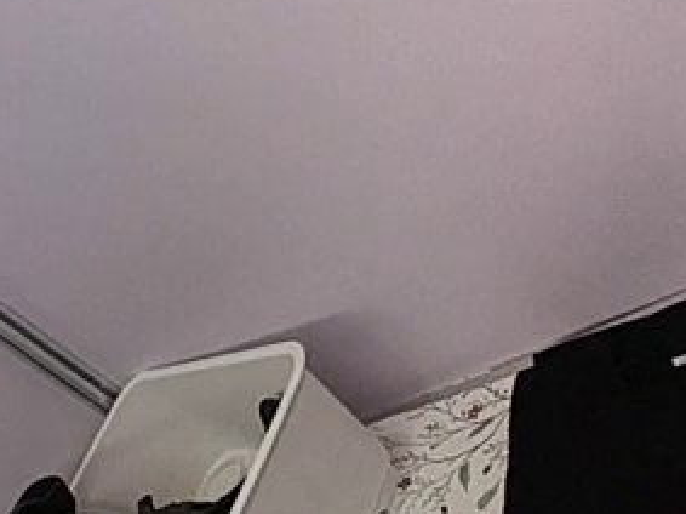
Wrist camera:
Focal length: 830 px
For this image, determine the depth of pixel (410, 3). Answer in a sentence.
It's 21.1 inches away.
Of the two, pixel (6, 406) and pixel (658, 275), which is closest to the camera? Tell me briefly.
Pixel (658, 275), it seems.
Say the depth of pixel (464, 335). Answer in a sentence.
That's 29.9 inches.
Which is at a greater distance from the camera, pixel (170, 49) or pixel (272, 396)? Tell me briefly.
Probably pixel (272, 396).
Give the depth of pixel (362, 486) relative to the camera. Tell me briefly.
28.5 inches.
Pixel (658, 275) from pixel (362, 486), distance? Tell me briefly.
Roughly 12.5 inches in a straight line.
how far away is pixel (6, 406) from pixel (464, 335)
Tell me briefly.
20.0 inches
